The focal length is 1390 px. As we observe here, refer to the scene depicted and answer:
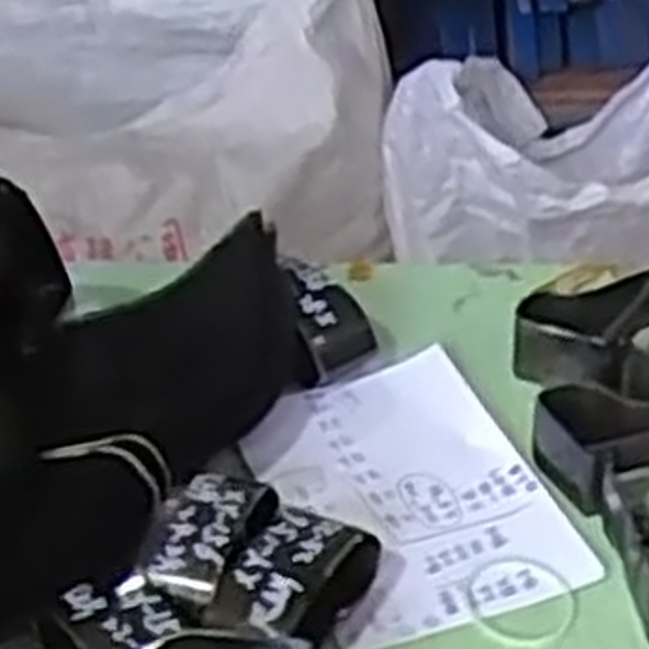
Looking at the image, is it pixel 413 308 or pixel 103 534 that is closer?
pixel 103 534

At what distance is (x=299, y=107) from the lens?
1311mm

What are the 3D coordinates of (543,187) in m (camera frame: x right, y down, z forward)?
(0.206, -0.129, 1.306)

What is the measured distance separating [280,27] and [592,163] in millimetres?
396

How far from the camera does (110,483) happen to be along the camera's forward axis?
0.508 m

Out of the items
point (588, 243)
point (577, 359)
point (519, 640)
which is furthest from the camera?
point (588, 243)

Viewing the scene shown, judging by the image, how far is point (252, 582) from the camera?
462mm

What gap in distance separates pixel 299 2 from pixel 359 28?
8.0cm

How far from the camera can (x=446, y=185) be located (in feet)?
4.563

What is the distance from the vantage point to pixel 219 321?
2.002 feet

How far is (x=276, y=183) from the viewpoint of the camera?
132.7 cm

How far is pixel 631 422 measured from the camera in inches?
21.51

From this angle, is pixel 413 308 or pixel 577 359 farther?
pixel 413 308

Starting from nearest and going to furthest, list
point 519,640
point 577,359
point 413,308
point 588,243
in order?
point 519,640 → point 577,359 → point 413,308 → point 588,243

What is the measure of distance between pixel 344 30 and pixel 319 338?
77.7 centimetres

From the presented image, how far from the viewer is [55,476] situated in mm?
515

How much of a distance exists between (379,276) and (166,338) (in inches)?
4.73

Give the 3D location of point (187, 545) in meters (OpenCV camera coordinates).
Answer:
(-0.047, 0.076, 0.481)

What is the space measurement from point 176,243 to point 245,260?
681 mm

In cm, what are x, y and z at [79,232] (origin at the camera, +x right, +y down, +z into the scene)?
(-21.6, -8.1, 125.9)

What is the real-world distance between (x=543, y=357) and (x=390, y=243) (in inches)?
33.85

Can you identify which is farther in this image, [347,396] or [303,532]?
[347,396]

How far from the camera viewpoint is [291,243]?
4.490ft
